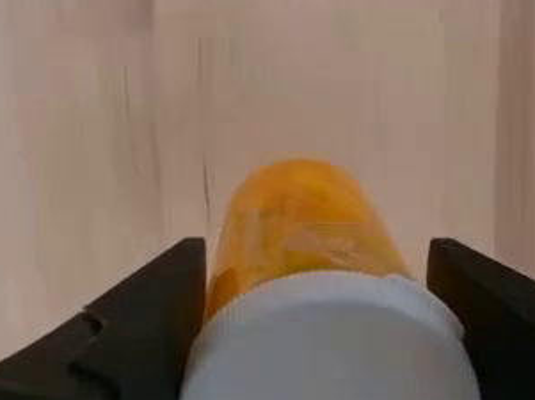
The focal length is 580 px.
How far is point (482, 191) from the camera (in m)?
0.20
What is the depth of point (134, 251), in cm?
19.0
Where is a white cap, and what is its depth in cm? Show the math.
Pixel: (331, 392)
Edge pixels: (187, 375), (473, 375)
Size in pixels = 473 - 187 = 286 px
Actual size: about 3.6 cm
Depth = focal length * actual size / size in pixels = 580 * 3.6 / 286 = 7.3 cm
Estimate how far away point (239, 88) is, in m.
0.18
